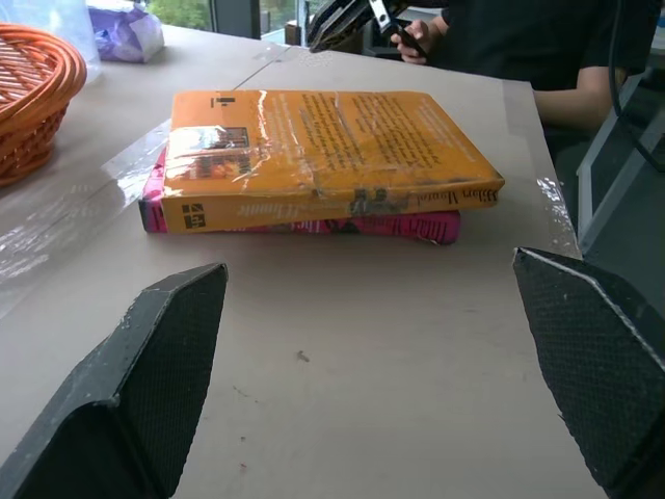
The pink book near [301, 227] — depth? Around 26.1 cm
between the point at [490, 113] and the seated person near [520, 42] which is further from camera The seated person near [520, 42]
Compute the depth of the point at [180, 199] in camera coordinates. Around 22.4 cm
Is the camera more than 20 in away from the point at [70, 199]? No
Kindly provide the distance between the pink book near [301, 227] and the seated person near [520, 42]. Around 80.0 cm
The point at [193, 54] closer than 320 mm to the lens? No
